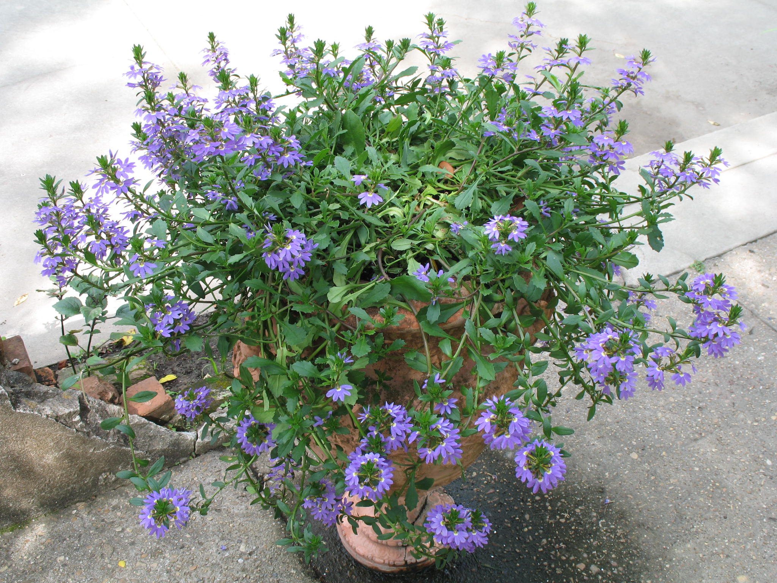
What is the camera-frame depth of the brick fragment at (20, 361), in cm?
214.1
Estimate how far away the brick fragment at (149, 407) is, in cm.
221.9
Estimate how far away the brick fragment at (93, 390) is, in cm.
217.4
